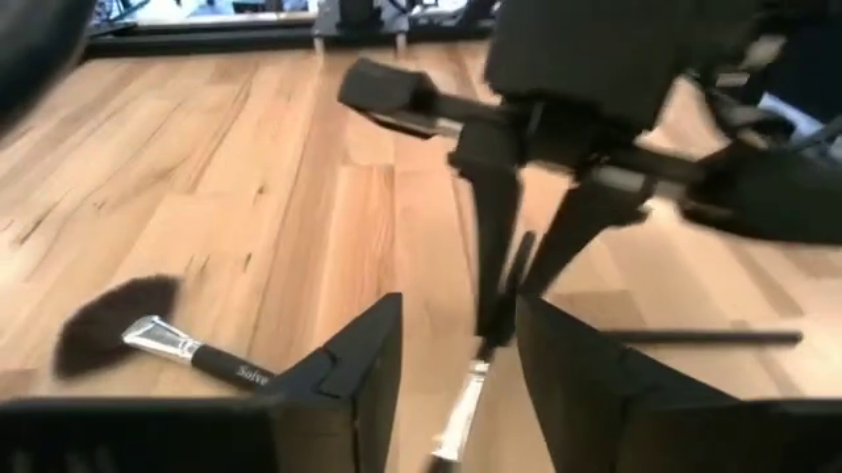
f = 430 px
How far do you reckon the silver ferrule at x=150, y=335 is from the brush at x=119, y=323? Reply in plain English.
The distance is about 28 mm.
Width of the silver ferrule at x=150, y=335 please. Reply in plain English.
Just about 16 mm.
What's the distance from my viewpoint to the brush at x=119, y=323? Reply in plain English.
Close to 229 mm.
